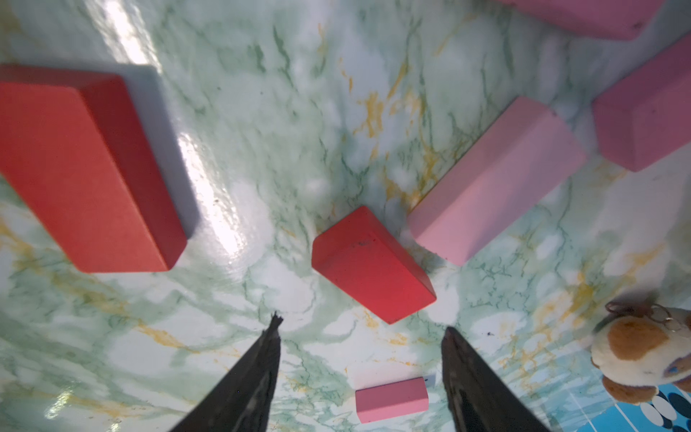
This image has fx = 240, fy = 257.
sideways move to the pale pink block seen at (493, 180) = Right 0.05 metres
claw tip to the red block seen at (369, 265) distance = 0.03 metres
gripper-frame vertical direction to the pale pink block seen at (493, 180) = Up
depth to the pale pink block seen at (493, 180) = 0.08 metres
